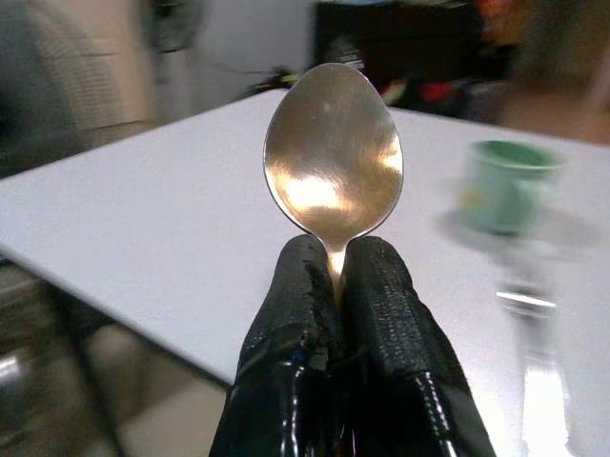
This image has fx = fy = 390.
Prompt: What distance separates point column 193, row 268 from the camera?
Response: I'd say 350 millimetres.

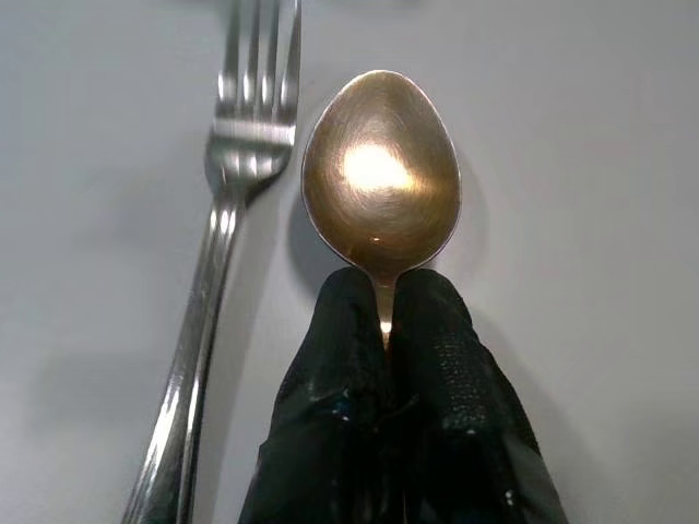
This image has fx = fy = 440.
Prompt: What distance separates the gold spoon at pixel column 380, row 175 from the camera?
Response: I'd say 114 millimetres.

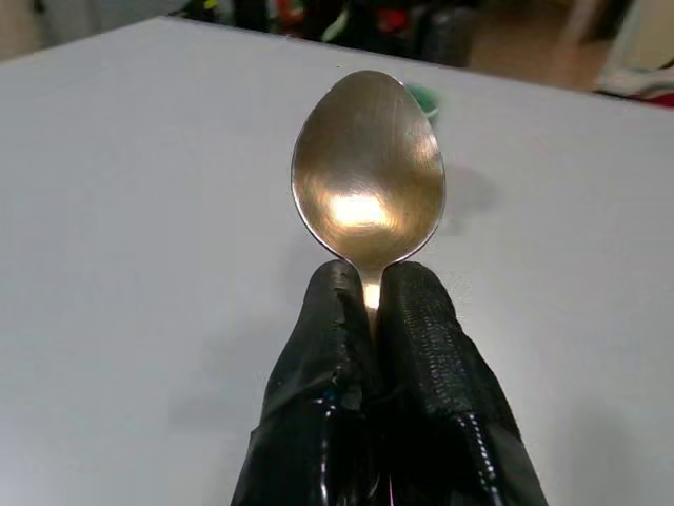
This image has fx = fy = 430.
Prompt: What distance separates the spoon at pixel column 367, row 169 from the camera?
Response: I'd say 121 millimetres.

